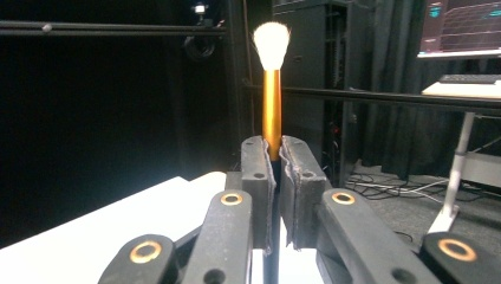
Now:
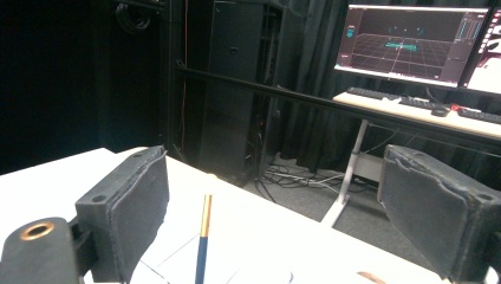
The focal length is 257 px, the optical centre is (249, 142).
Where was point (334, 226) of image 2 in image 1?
hidden
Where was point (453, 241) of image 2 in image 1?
on the gripper
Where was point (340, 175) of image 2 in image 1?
[442, 181]
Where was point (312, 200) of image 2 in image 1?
[408, 213]
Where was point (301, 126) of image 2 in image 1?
[383, 128]
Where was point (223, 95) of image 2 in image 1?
[292, 106]
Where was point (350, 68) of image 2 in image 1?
[440, 52]
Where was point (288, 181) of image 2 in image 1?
[375, 192]
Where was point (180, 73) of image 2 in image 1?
[246, 92]
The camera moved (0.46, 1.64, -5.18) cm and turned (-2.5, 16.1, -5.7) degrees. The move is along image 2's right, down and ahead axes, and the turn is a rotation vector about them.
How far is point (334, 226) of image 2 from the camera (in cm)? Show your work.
Same point in image 1: hidden, so can't triangulate
Depth by eye ≈ 152.0 cm
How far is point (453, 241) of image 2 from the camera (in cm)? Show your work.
Same point in image 1: it moves with the camera, so can't triangulate
Depth by eye ≈ 6.6 cm
